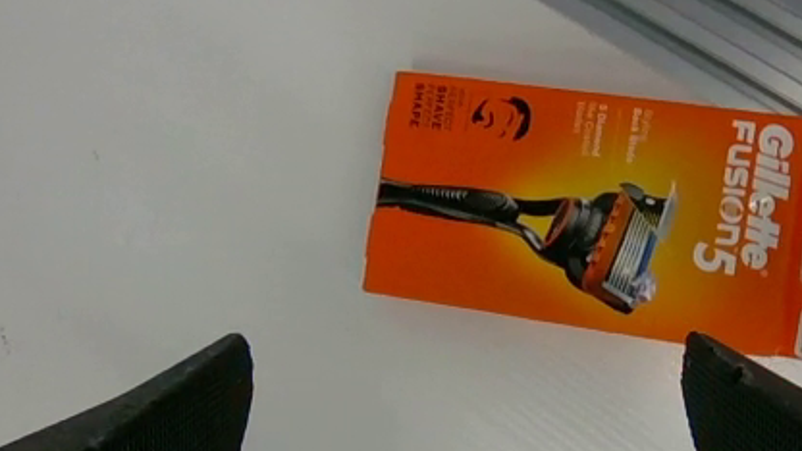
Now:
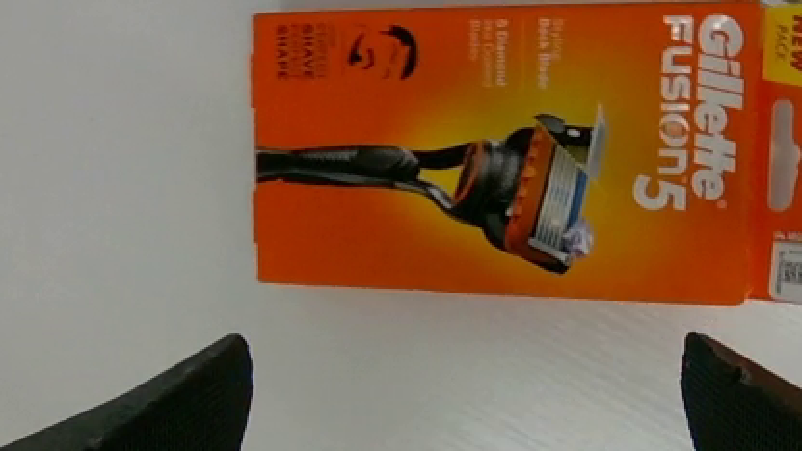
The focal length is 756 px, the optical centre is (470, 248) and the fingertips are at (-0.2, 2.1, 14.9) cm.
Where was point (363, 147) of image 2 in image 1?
[473, 189]
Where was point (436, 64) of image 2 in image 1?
[545, 132]
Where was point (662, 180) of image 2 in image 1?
[717, 248]
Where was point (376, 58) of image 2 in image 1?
[496, 120]
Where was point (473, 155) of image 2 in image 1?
[565, 208]
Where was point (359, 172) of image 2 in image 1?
[466, 210]
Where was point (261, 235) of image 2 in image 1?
[371, 251]
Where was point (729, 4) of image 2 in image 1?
[785, 118]
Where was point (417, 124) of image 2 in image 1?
[521, 177]
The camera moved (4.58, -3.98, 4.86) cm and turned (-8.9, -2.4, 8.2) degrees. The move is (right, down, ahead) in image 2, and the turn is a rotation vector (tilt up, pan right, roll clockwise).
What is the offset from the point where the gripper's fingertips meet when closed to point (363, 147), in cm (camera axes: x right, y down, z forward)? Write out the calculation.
Same point in image 1: (473, 189)
Lens distortion: small
Corrected for the turn = (473, 189) rotated by (8.9, 2.4, -8.2) degrees = (488, 67)
Disparity in x = 488 − 363 = 125 px
Pixels from centre = 488 − 470 = 18 px
Depth = (focal length × move right − pixels from centre × move ahead) ÷ disparity = (756 × 4.58 − 18 × 4.86) ÷ 125 = (3462.48 − 87.48) ÷ 125 = 3375 ÷ 125 = 27.0 cm
Right of the camera = (x − centre x) × depth ÷ focal length = (363 − 470) × 27.0 ÷ 756 = -3.8 cm
Down from the camera = (y − centre y) × depth ÷ focal length = (147 − 248) × 27.0 ÷ 756 = -3.6 cm
From the fingertips = (right, down, depth) − fingertips = (-3.8, -3.6, 27.0) − (-0.2, 2.1, 14.9) = (-3.6, -5.7, 12.1) cm
Between the fingers? no
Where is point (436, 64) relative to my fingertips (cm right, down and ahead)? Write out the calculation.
Same point in image 1: (545, 132)
Lens distortion: small
Corrected for the turn = (545, 132) rotated by (8.9, 2.4, -8.2) degrees = (554, -5)
Disparity in x = 554 − 436 = 118 px
Pixels from centre = 554 − 470 = 84 px
Depth = (focal length × move right − pixels from centre × move ahead) ÷ disparity = (756 × 4.58 − 84 × 4.86) ÷ 118 = (3462.48 − 408.24) ÷ 118 = 3054.24 ÷ 118 = 25.9 cm
Right of the camera = (x − centre x) × depth ÷ focal length = (436 − 470) × 25.9 ÷ 756 = -1.2 cm
Down from the camera = (y − centre y) × depth ÷ focal length = (64 − 248) × 25.9 ÷ 756 = -6.3 cm
From the fingertips = (right, down, depth) − fingertips = (-1.2, -6.3, 25.9) − (-0.2, 2.1, 14.9) = (-1.0, -8.4, 11.0) cm
Between the fingers? no
